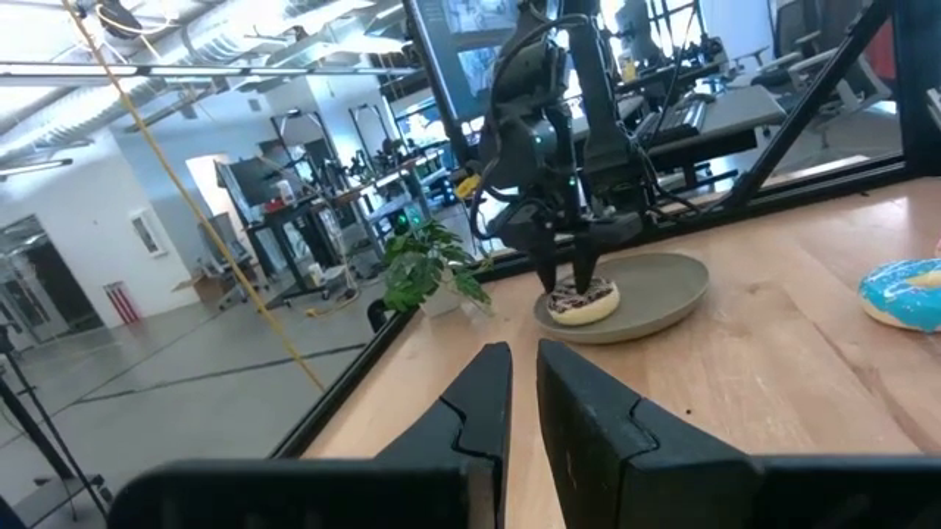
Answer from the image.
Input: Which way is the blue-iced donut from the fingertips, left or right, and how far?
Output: Right 0.314 m.
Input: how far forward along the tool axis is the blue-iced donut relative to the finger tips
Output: ~0.236 m.
